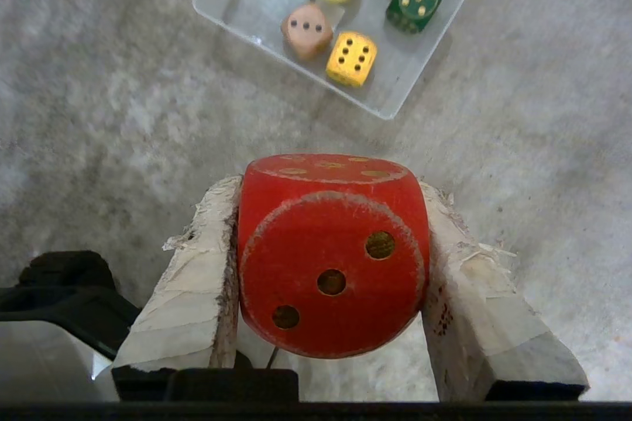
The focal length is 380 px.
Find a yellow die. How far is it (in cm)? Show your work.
Pixel: (355, 50)
Edges: (342, 83), (361, 35)
Size in the image = sqrt((361 - 342)**2 + (83 - 35)**2) = 52 px
Actual size ~ 5.9 cm
Depth = focal length * actual size / size in the image = 380 * 5.9 / 52 = 43.1 cm
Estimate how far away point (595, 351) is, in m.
0.555
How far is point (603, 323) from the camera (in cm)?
54.8
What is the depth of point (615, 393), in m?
0.563
